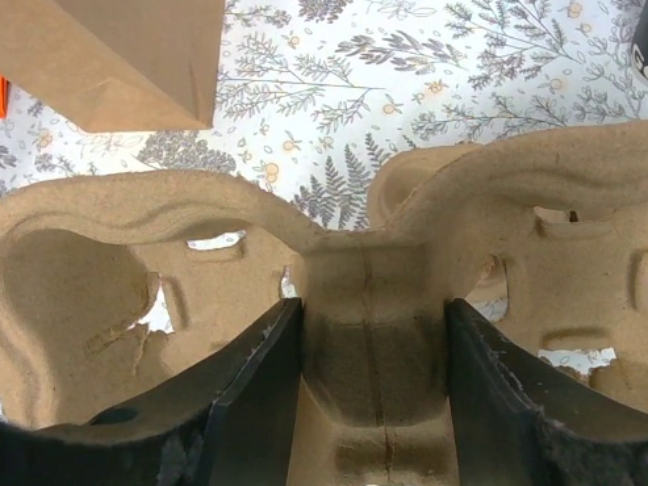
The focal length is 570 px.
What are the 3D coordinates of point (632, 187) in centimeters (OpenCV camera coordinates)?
(6.5, -1.2, 11.4)

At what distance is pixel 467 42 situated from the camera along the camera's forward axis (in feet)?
1.511

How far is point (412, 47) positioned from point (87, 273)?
1.243ft

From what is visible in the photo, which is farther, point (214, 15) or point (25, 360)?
point (214, 15)

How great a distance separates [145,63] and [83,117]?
11.5 centimetres

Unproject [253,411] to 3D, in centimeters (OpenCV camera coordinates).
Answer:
(-1.1, 2.6, 9.0)

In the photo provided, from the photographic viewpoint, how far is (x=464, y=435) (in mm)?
108

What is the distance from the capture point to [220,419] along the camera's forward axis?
2.94 inches

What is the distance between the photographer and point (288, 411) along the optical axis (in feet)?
0.393

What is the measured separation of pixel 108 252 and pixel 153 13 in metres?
0.307

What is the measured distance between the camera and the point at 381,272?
0.130m

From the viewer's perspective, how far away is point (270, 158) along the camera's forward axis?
48.1cm

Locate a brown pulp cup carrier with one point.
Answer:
[603,220]

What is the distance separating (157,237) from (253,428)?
6.3 centimetres

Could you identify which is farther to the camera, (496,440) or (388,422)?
(388,422)

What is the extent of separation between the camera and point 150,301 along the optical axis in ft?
0.588

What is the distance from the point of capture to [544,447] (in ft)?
0.195

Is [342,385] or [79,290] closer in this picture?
[342,385]
